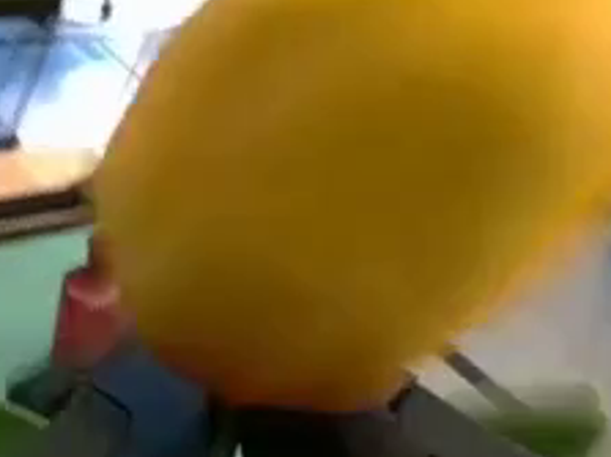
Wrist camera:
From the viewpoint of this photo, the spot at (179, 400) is 7.3 centimeters away.
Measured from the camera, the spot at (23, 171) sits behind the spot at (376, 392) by 88.0 centimeters.
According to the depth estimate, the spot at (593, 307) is 283.2 centimeters from the camera.
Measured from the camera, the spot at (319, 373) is 7.8 centimeters away.
